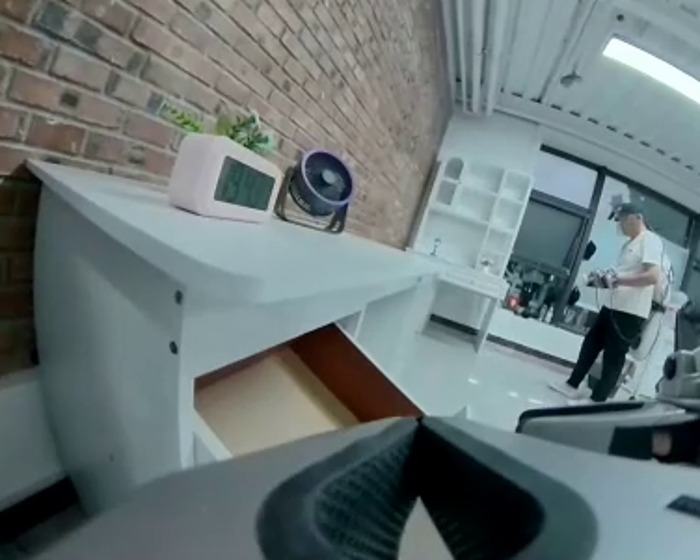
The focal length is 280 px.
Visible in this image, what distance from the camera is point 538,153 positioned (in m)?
2.734

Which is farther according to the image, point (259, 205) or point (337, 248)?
point (337, 248)

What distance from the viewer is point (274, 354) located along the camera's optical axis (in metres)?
0.452

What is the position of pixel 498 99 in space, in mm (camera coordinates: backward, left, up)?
(-2560, -1571, 2081)

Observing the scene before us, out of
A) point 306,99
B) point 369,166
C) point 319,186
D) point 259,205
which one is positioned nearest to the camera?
point 259,205

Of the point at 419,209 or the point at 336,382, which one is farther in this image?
the point at 419,209

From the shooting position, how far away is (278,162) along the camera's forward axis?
3.005ft

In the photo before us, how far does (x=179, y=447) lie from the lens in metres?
0.170

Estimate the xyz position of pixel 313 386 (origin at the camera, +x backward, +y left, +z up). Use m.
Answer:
(-0.446, 0.062, -0.170)

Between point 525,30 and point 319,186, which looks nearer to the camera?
point 319,186

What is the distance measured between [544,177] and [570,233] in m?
0.757

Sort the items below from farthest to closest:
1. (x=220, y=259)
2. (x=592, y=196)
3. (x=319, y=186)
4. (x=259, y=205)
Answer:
(x=592, y=196), (x=319, y=186), (x=259, y=205), (x=220, y=259)

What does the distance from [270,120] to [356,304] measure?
70.2 centimetres

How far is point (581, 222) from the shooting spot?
2.596 m

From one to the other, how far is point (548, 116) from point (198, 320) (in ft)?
11.970

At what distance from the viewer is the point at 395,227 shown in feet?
8.041

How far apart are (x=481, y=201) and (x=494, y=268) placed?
72.0 centimetres

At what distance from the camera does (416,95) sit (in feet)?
5.677

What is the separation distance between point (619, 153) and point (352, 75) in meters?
3.177

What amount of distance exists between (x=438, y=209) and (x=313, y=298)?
2.755 m

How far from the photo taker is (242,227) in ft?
0.901

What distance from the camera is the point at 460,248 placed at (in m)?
2.741

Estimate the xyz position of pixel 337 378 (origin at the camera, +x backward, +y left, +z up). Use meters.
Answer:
(-0.452, 0.023, -0.161)
